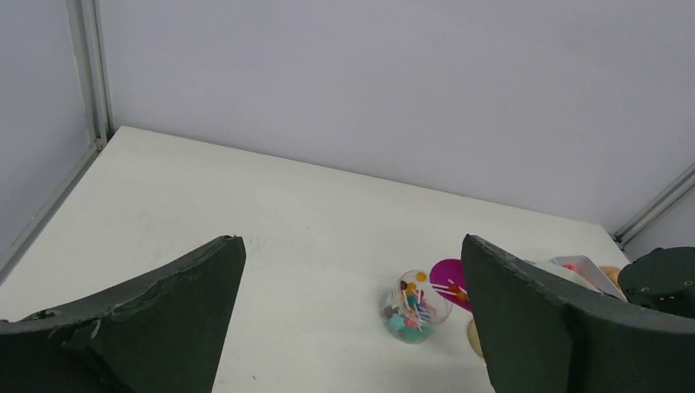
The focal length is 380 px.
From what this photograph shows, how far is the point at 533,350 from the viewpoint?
0.088 metres

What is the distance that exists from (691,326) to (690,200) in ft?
3.412

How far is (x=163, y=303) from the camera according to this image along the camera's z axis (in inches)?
3.51

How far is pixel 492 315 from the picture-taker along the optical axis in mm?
114

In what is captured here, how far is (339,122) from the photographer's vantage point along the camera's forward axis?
72.0 cm

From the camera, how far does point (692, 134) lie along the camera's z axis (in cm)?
76.0

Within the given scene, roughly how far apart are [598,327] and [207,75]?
69.0cm

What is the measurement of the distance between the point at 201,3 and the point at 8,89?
0.901ft

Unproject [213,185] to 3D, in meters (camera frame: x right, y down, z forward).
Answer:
(-0.226, -0.018, 0.643)

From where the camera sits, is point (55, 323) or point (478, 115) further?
point (478, 115)

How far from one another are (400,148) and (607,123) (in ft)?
1.356

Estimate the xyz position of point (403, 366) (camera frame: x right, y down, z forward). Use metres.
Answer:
(0.074, 0.223, 0.493)

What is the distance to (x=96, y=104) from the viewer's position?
662mm

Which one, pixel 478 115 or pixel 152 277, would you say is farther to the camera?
pixel 478 115

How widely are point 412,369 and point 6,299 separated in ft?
1.575

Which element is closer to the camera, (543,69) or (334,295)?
(334,295)

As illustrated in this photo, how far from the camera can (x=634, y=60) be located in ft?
2.148

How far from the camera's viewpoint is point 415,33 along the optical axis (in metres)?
0.615

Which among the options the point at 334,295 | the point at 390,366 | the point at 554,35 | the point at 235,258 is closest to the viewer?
the point at 235,258

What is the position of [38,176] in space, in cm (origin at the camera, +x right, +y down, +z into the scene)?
(-45.2, -2.9, 55.6)

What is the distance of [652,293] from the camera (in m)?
0.231

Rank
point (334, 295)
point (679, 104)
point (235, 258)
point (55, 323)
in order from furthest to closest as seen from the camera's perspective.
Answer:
1. point (679, 104)
2. point (334, 295)
3. point (235, 258)
4. point (55, 323)

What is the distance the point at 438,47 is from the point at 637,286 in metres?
0.500
